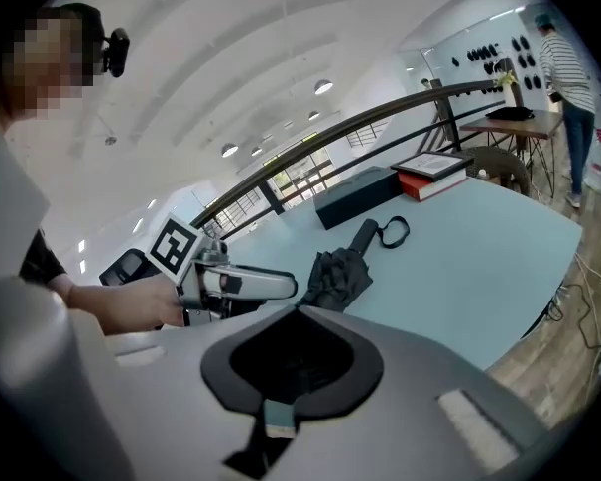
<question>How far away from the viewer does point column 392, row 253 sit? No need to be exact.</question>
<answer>24 cm</answer>
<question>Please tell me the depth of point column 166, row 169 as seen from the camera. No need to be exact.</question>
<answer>311 cm</answer>
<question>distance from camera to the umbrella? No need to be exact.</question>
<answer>19 cm</answer>
